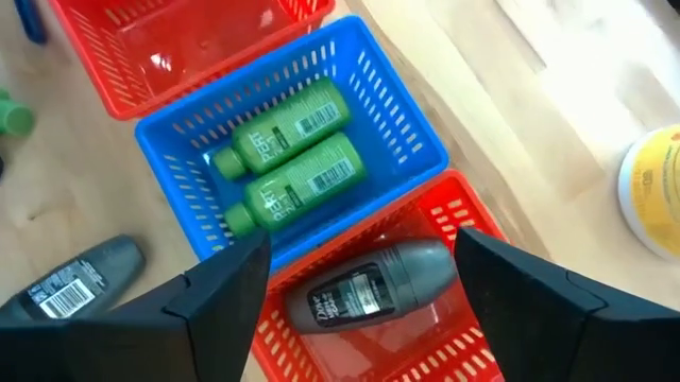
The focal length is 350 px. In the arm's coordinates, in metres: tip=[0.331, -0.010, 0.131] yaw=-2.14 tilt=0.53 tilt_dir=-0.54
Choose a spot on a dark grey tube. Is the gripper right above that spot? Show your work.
Dark grey tube: at (371, 287)
Where the gripper would land: (358, 249)
Offset right in the picture: about 0.007 m
Offset up in the picture: about -0.022 m
Picture right, in the arm's axes = (cos(yaw), sin(yaw)) = (cos(-2.14), sin(-2.14)) = (-0.539, -0.842)
Picture up, in the arm's axes = (-sin(yaw), cos(yaw)) = (0.842, -0.539)
Move = offset right * picture right + offset up * picture up = 0.007 * (-0.539, -0.842) + (-0.022) * (0.842, -0.539) = (-0.022, 0.006) m
Goal = tip + move = (0.331, -0.010) + (-0.022, 0.006) = (0.309, -0.004) m
Distance to move = sqrt((-0.022)^2 + 0.006^2) = 0.023 m
Lined up (within 0.02 m)? 0.023 >= 0.02, so no
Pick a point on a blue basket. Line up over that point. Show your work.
Blue basket: at (413, 138)
Where the gripper would land: (358, 249)
Offset right in the picture: about 0.036 m
Offset up in the picture: about 0.070 m
Picture right, in the arm's axes = (cos(yaw), sin(yaw)) = (cos(-2.14), sin(-2.14)) = (-0.539, -0.842)
Picture up, in the arm's axes = (-sin(yaw), cos(yaw)) = (0.842, -0.539)
Move = offset right * picture right + offset up * picture up = 0.036 * (-0.539, -0.842) + 0.070 * (0.842, -0.539) = (0.040, -0.068) m
Goal = tip + move = (0.331, -0.010) + (0.040, -0.068) = (0.371, -0.078) m
Distance to move = sqrt(0.040^2 + (-0.068)^2) = 0.079 m
Already lined up (within 0.02 m)? 0.079 >= 0.02, so no
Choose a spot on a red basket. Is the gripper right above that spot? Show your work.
Red basket: at (466, 329)
Where the gripper would land: (358, 249)
Offset right in the picture: about 0.076 m
Offset up in the picture: about -0.054 m
Picture right, in the arm's axes = (cos(yaw), sin(yaw)) = (cos(-2.14), sin(-2.14)) = (-0.539, -0.842)
Picture up, in the arm's axes = (-sin(yaw), cos(yaw)) = (0.842, -0.539)
Move = offset right * picture right + offset up * picture up = 0.076 * (-0.539, -0.842) + (-0.054) * (0.842, -0.539) = (-0.086, -0.035) m
Goal = tip + move = (0.331, -0.010) + (-0.086, -0.035) = (0.245, -0.045) m
Distance to move = sqrt((-0.086)^2 + (-0.035)^2) = 0.093 m
Lined up (within 0.02 m)? 0.093 >= 0.02, so no
